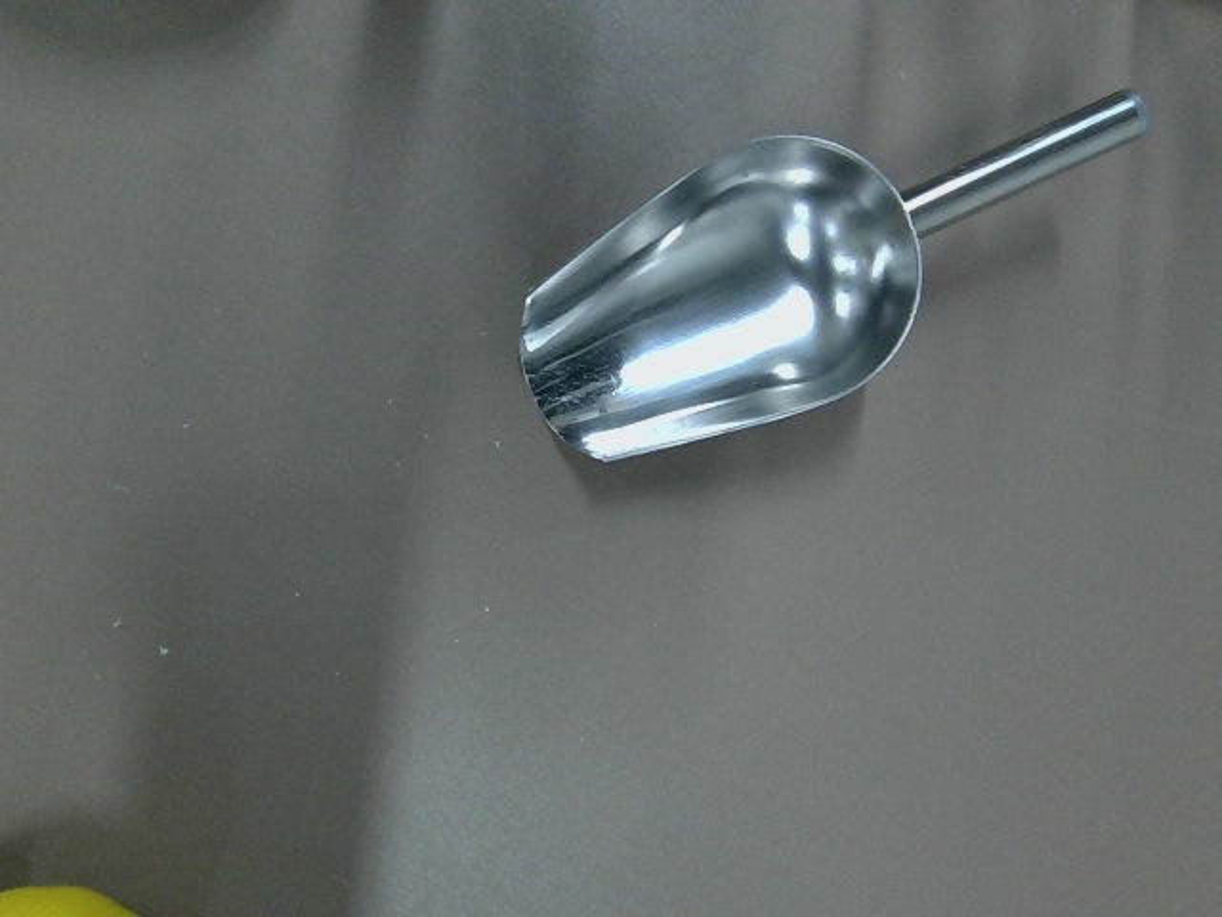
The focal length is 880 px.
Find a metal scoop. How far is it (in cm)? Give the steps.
Location: (757, 291)
Endpoints: (538, 398), (1139, 98)
Size in pixels = sqrt((1139 - 538)^2 + (398 - 98)^2) = 672 px
Actual size: about 24.4 cm
Distance from the camera = focal length * actual size / size in pixels = 880 * 24.4 / 672 = 32.0 cm
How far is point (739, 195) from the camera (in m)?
0.325
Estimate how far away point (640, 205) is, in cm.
35.3
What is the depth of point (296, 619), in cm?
33.2
